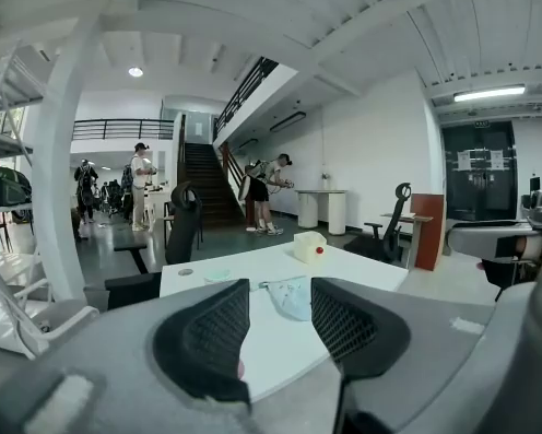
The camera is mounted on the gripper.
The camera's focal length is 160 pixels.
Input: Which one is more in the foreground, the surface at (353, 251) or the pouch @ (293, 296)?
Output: The pouch @ (293, 296).
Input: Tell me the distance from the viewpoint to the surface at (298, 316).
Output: Approximately 0.36 m.
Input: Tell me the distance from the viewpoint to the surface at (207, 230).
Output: Approximately 3.11 m.
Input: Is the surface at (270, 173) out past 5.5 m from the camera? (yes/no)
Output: No.
